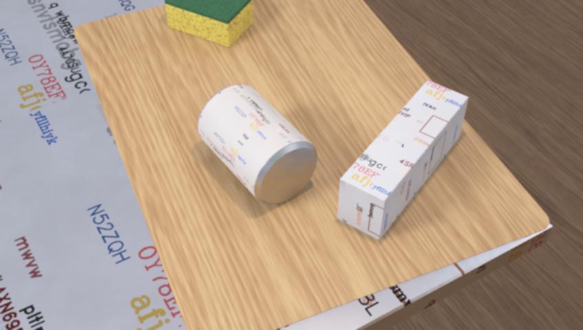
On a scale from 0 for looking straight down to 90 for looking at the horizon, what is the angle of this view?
43 deg.
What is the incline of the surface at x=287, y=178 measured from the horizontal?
90 deg.
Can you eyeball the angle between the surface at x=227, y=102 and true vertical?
74 deg.
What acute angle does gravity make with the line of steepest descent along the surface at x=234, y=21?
1 deg.
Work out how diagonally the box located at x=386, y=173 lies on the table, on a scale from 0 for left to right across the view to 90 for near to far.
55 deg.
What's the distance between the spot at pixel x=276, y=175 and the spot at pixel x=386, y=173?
102 mm.
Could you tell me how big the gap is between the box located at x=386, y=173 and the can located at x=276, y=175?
40 mm.
